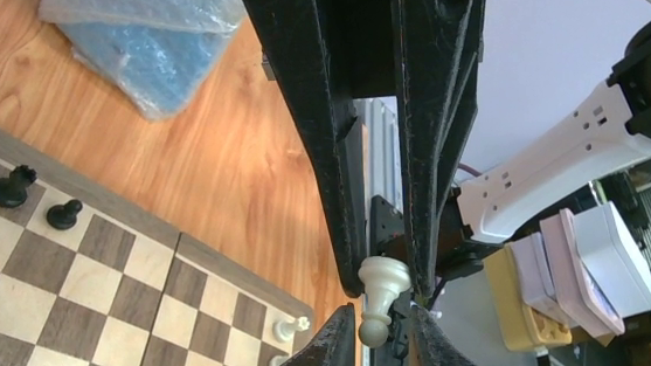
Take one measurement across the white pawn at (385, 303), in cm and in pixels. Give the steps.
True size ≈ 2.4 cm
Edge pixels: (385, 257), (385, 342)
Size in the image = 342 - 257 = 85 px
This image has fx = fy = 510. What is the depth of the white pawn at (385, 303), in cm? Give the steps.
Distance = focal length × true size / size in the image = 510 × 2.4 / 85 = 14.4 cm
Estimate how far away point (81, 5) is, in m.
0.356
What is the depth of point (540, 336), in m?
0.860
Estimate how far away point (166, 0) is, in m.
0.357
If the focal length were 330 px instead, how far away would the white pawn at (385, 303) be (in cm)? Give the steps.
Distance = focal length × true size / size in the image = 330 × 2.4 / 85 = 9.3 cm
